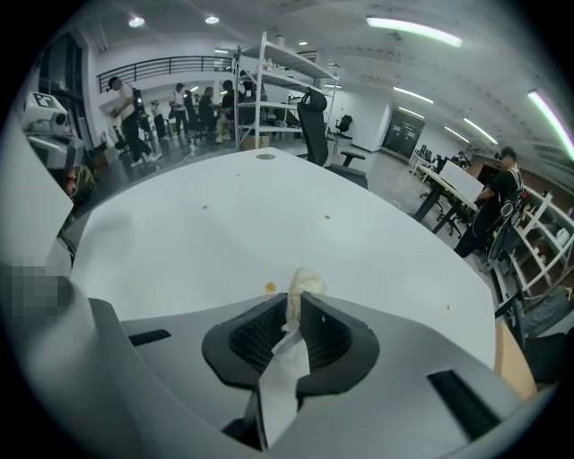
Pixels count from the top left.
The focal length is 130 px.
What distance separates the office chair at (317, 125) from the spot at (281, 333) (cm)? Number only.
126.7
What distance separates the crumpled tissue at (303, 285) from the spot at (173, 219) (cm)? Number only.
20.6
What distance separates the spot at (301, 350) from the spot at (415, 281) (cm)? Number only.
16.6
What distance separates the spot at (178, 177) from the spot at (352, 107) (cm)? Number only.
695.9
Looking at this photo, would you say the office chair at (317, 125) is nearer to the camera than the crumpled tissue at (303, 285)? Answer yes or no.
no
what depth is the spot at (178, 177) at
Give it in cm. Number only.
25.4
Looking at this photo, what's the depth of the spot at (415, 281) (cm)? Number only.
13.8
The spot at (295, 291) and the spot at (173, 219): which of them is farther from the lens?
spot at (173, 219)
